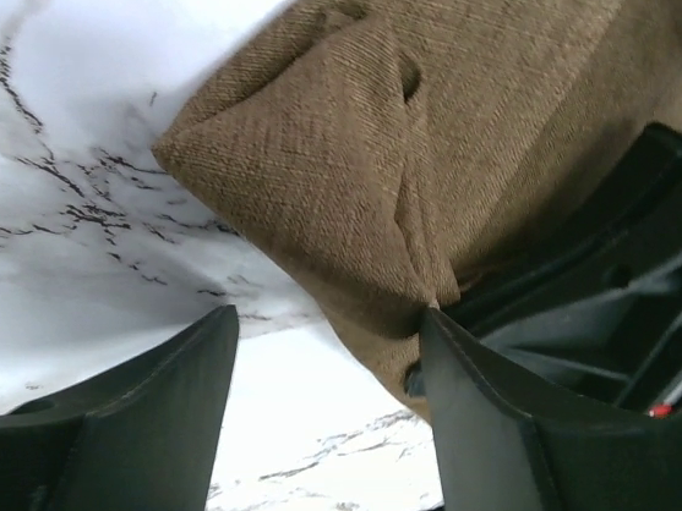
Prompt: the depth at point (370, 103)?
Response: 12.2 cm

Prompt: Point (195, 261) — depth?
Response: 13.9 cm

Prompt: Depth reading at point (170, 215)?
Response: 12.8 cm

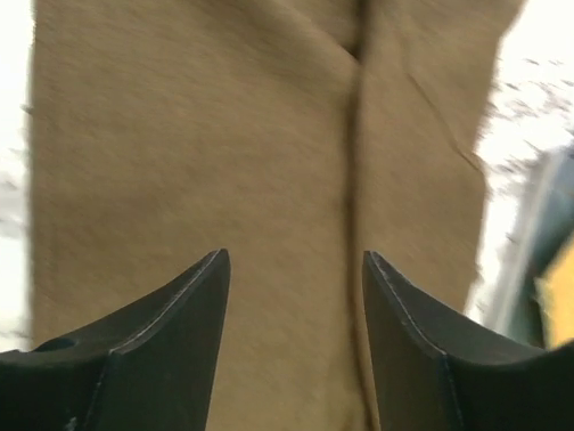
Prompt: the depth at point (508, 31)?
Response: 33.9 cm

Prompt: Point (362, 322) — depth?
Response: 32.3 cm

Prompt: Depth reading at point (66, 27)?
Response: 19.8 cm

